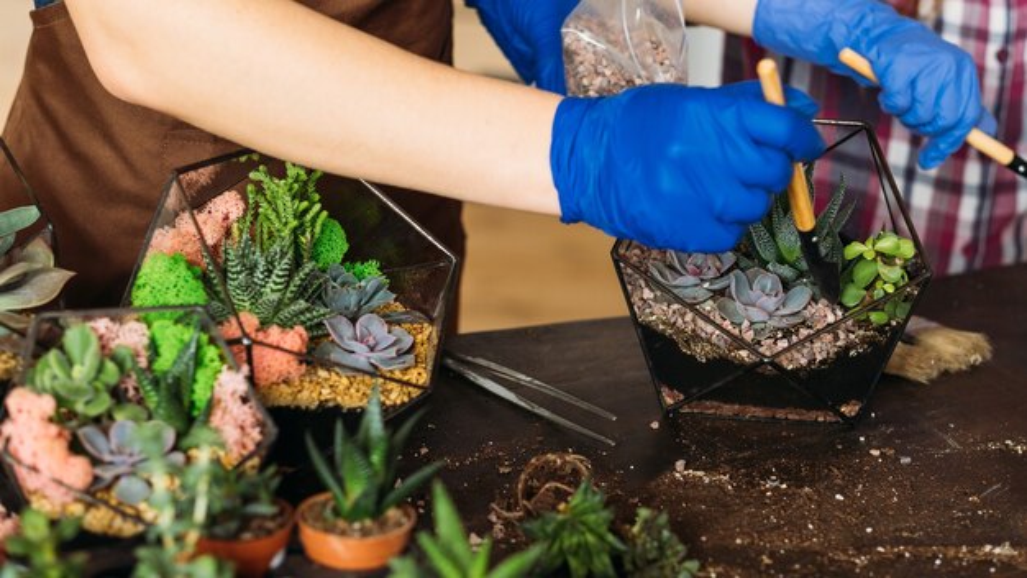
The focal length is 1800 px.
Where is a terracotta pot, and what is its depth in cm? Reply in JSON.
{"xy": [348, 544], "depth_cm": 90.5}
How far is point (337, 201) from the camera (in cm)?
118.4
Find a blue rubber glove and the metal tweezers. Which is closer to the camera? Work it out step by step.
Blue rubber glove: pixel (678, 161), depth ≈ 108.8 cm
Metal tweezers: pixel (527, 381), depth ≈ 125.2 cm
Depths: 108.8 < 125.2
Answer: blue rubber glove
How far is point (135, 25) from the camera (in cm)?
108.7
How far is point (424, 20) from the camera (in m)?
1.367
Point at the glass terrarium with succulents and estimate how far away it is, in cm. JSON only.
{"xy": [301, 283], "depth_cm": 111.4}
